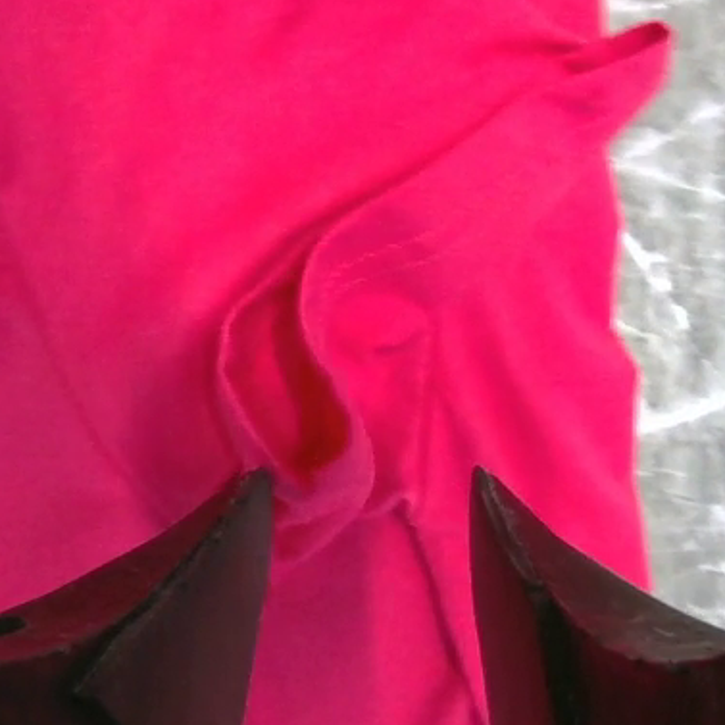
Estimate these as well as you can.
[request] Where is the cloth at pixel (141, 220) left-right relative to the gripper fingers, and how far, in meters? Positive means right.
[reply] -0.049
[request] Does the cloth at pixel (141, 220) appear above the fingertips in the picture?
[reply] Yes
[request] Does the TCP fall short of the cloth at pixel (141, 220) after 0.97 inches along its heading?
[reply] Yes
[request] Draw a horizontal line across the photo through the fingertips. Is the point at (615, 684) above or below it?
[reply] Below
